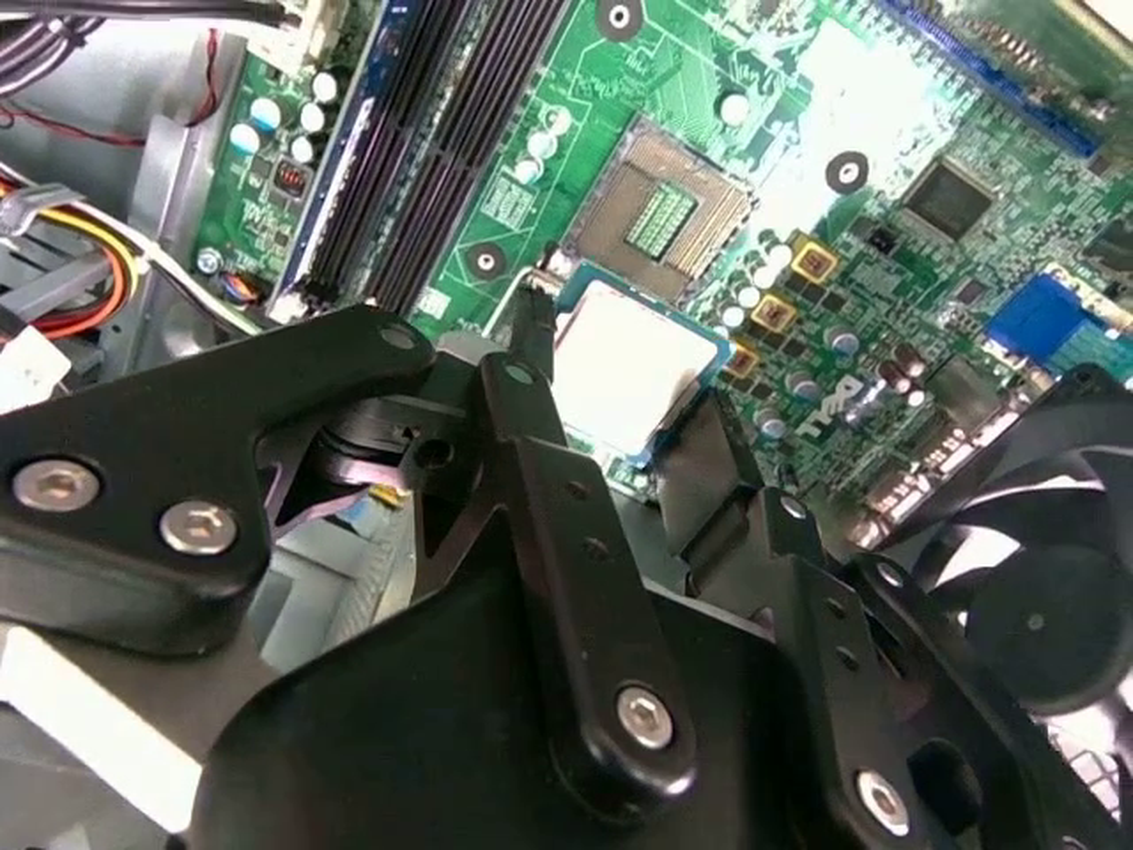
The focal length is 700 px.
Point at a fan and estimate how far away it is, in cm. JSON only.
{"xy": [1045, 620], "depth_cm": 14.6}
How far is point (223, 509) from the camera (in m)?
0.067
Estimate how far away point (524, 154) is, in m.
0.195
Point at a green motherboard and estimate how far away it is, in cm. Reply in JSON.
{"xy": [832, 107], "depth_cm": 18.5}
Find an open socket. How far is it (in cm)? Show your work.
Pixel: (659, 213)
Opposite edges: (601, 180), (720, 250)
Size in pixels = √((720 − 601)² + (250 − 180)²) = 138 px
Actual size ≈ 4.0 cm
Depth = focal length × actual size ÷ size in pixels = 700 × 4.0 ÷ 138 = 20.3 cm
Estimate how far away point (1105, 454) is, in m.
0.156
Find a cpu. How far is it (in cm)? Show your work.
Pixel: (624, 351)
Opposite edges: (579, 438), (658, 302)
Size in pixels = √((658 − 579)² + (438 − 302)²) = 157 px
Actual size ≈ 3.5 cm
Depth = focal length × actual size ÷ size in pixels = 700 × 3.5 ÷ 157 = 15.6 cm
